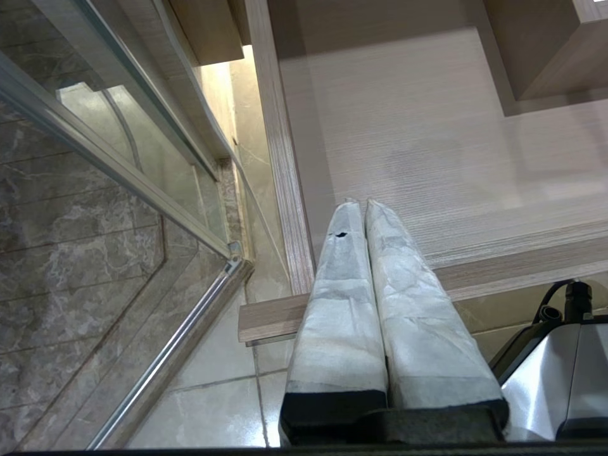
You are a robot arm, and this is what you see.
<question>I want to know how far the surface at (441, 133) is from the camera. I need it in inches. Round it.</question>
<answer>roughly 17 in</answer>
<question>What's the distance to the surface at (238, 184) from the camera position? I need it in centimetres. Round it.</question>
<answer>roughly 66 cm</answer>
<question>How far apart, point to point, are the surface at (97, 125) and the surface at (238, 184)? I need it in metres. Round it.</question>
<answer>roughly 0.38 m</answer>
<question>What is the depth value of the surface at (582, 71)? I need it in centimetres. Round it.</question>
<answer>roughly 39 cm</answer>
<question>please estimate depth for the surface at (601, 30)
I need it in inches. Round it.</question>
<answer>roughly 13 in</answer>
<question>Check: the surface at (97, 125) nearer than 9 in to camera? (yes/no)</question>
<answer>no</answer>
